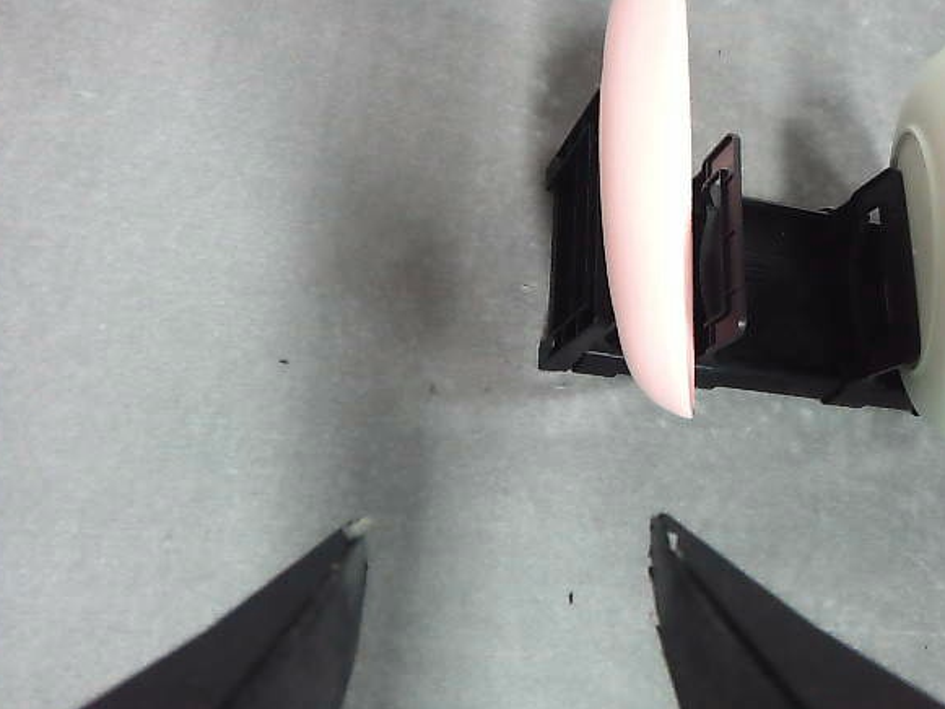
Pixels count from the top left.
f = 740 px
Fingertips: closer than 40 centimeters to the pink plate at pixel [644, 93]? Yes.
